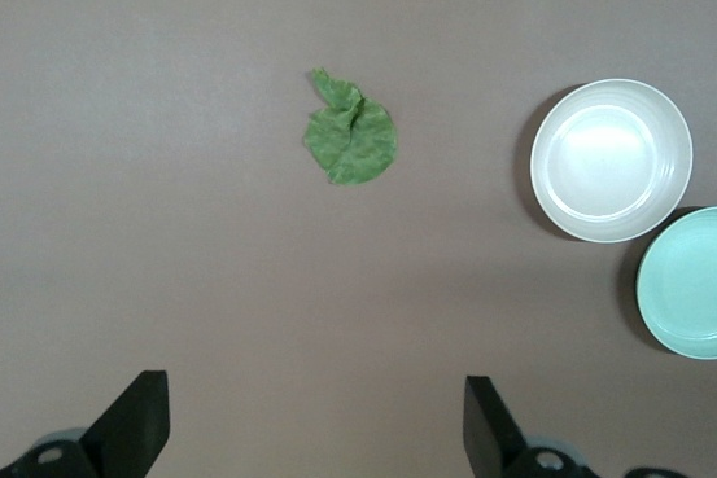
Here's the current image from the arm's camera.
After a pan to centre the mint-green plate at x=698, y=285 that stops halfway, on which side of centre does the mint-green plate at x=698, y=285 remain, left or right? right
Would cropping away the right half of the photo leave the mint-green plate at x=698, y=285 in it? no
